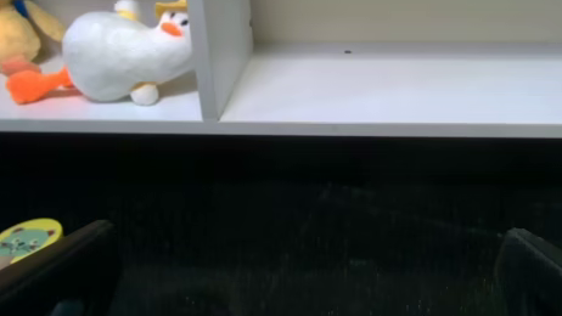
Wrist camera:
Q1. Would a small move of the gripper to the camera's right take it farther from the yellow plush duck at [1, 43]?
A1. yes

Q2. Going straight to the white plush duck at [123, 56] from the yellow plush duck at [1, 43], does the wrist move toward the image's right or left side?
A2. right

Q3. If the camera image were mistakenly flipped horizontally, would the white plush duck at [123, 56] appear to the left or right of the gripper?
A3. right

